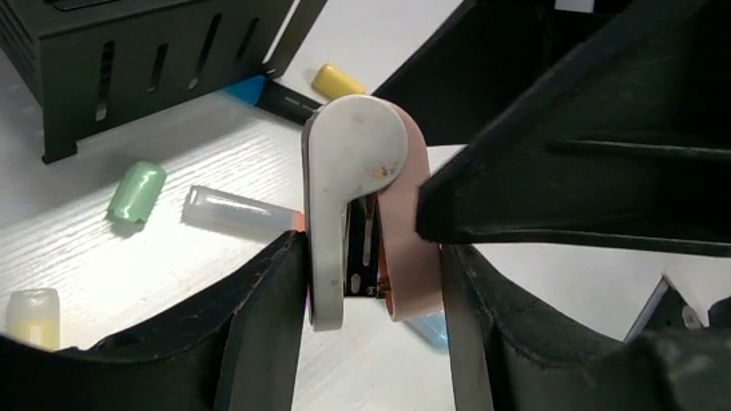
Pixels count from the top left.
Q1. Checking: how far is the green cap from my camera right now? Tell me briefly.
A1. It's roughly 13 inches from the lens.

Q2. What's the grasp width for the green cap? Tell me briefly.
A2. roughly 1 inch

